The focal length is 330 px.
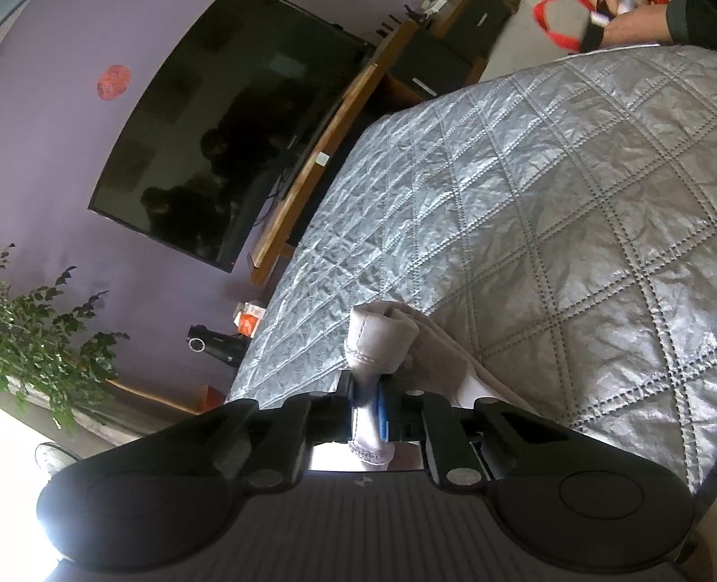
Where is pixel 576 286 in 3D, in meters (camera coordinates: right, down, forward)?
(0.102, -0.009, 0.139)

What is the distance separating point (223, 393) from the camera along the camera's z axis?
1330mm

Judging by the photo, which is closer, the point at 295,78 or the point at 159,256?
the point at 295,78

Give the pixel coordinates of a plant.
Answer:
(40, 340)

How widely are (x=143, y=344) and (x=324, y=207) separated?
4.141ft

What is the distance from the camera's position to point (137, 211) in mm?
936

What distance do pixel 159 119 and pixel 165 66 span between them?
0.213m

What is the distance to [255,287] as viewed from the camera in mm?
1450

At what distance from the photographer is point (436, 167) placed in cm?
30.3

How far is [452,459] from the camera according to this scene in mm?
62

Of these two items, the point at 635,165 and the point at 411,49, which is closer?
the point at 635,165

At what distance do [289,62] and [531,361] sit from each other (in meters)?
1.297

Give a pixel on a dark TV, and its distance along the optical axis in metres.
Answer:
(233, 148), 1.021 metres

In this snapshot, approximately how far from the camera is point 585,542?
33 millimetres

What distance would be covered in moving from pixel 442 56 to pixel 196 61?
92.1 centimetres

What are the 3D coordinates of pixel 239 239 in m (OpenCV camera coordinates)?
(-0.457, -0.236, 1.134)

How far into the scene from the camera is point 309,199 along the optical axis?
105.7cm

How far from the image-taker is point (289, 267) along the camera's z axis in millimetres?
625

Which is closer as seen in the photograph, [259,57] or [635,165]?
[635,165]
